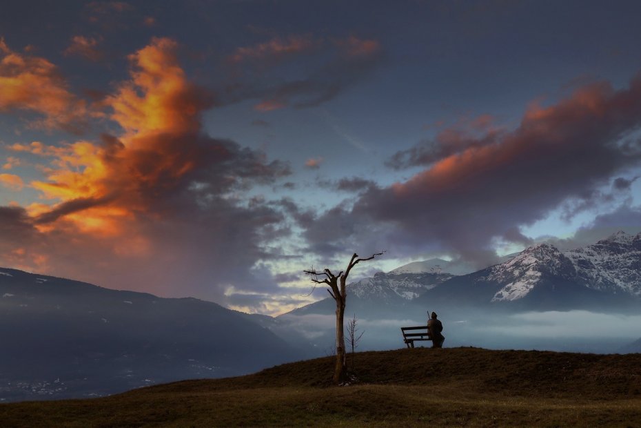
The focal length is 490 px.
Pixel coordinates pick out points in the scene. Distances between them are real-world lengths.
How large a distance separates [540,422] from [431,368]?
19832 millimetres

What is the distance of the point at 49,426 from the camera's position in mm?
30141

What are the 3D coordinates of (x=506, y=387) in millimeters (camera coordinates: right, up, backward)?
(14748, -13712, -38500)

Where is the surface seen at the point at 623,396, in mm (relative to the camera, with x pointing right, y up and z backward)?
(20772, -12501, -33375)

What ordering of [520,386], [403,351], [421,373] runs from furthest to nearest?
1. [403,351]
2. [421,373]
3. [520,386]

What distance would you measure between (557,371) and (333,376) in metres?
19.3

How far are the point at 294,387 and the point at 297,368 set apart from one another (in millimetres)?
7497

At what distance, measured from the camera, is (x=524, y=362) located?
43.1 metres

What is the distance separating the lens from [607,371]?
38.5 meters

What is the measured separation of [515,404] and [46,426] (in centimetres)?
3010

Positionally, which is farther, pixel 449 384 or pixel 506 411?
pixel 449 384

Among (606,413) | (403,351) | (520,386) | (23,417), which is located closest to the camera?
(606,413)

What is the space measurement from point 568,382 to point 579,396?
359cm

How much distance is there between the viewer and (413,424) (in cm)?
2838

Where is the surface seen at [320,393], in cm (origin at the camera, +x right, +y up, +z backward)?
(3, -1358, -3681)

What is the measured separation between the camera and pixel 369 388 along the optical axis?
122ft

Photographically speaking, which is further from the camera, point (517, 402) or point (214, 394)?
point (214, 394)

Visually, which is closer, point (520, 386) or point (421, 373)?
point (520, 386)

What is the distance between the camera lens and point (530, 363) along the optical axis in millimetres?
42750

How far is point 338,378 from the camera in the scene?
44531 mm

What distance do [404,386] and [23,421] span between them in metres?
27.3

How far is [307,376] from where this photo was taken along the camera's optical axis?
49.1m

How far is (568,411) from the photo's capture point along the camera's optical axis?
28.5m
